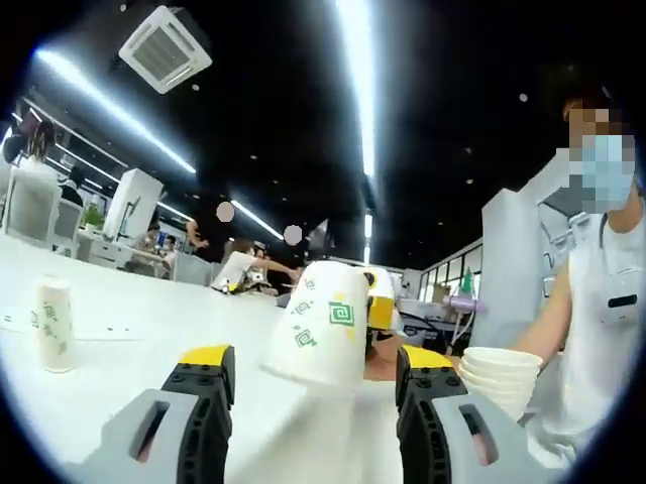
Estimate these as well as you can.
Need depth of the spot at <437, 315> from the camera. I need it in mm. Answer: 2693 mm
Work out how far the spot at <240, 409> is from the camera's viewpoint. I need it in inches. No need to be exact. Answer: 7 in
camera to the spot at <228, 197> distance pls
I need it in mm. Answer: 4573 mm
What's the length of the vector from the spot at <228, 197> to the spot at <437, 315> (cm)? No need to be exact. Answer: 483 cm
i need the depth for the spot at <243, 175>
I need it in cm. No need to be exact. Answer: 358 cm
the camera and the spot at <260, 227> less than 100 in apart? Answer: Nope
